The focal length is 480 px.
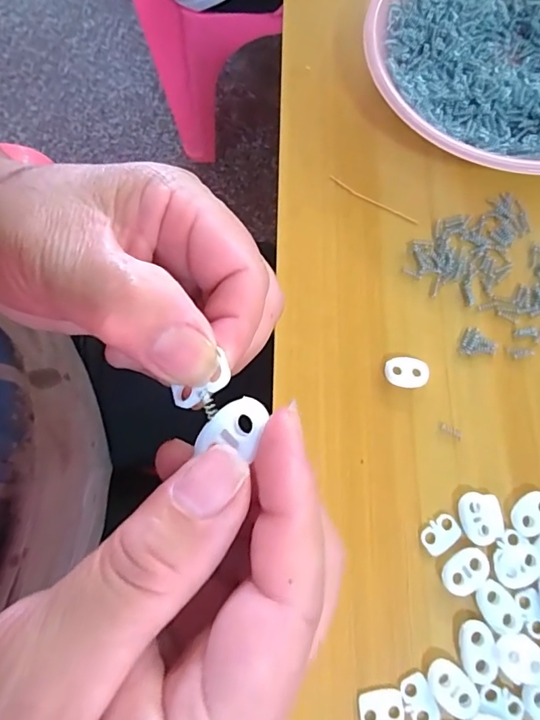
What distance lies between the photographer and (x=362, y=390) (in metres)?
0.253

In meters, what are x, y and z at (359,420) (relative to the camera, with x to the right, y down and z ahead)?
(0.047, 0.029, 0.249)

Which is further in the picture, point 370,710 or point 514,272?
point 514,272

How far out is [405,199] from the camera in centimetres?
27.1

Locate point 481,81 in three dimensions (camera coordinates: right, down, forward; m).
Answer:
(0.134, -0.176, 0.266)

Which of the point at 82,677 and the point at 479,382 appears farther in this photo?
the point at 479,382

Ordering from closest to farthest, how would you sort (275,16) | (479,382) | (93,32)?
1. (479,382)
2. (275,16)
3. (93,32)

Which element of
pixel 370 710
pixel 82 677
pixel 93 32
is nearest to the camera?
pixel 82 677

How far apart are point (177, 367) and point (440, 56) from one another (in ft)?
0.894

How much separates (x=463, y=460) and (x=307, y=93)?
0.818 ft

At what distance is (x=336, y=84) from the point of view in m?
0.295

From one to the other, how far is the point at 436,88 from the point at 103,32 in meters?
1.122

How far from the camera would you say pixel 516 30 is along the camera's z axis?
278 millimetres

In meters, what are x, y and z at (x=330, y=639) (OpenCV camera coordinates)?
(0.029, 0.121, 0.234)

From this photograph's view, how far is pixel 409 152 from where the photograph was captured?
27.9 cm

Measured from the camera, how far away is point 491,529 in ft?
0.754

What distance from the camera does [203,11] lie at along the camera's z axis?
611mm

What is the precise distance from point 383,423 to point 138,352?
152 millimetres

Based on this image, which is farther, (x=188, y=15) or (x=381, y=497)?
(x=188, y=15)

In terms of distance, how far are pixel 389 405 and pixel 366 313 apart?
5.2cm

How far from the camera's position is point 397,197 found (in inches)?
10.74

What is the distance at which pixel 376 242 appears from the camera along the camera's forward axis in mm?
270

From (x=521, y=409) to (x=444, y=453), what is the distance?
0.156 ft
